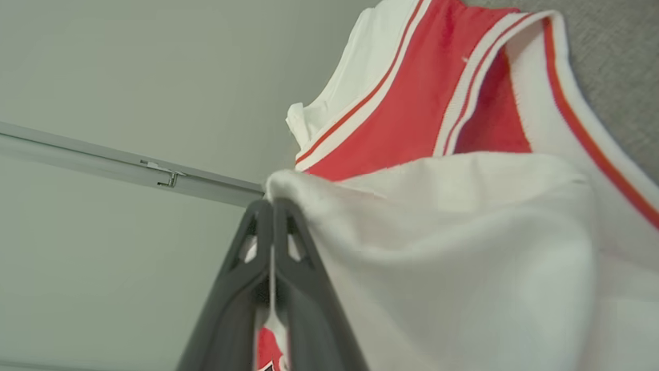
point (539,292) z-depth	11.9 centimetres
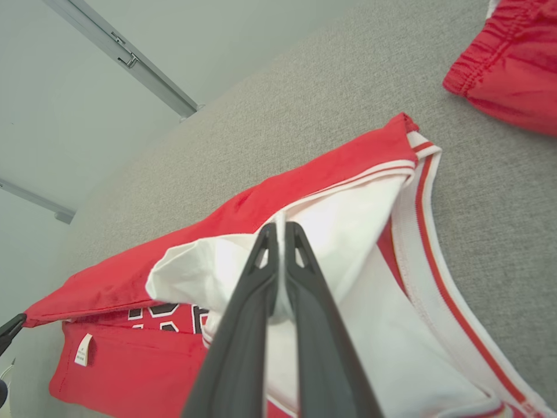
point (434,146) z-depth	16.6 centimetres
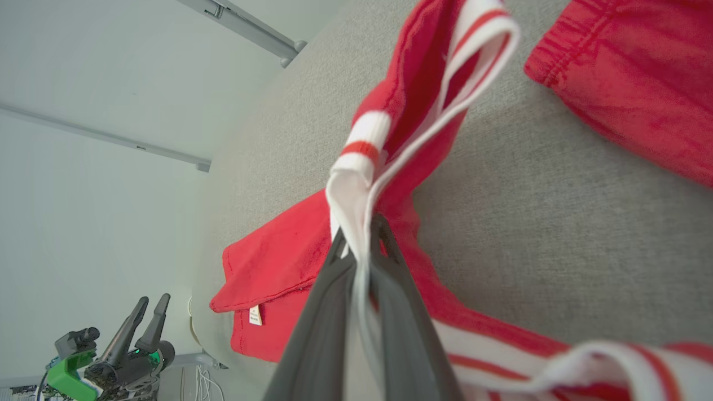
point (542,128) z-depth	12.7 centimetres
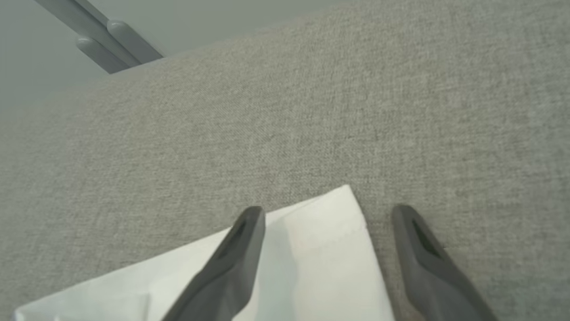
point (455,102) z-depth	10.2 centimetres
